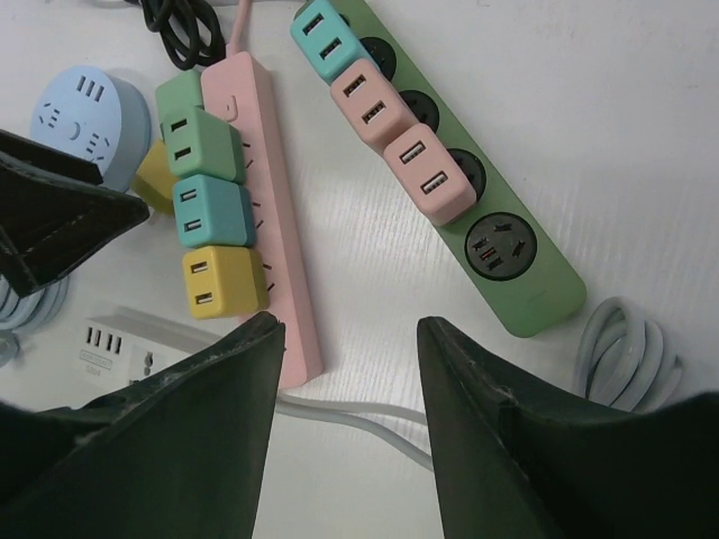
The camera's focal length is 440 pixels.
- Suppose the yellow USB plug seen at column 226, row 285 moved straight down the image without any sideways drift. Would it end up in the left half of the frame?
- yes
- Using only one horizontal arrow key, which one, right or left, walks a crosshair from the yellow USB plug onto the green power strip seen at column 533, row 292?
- right
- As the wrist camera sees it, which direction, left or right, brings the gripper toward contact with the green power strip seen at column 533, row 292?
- right
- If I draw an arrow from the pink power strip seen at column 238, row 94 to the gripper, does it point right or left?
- right
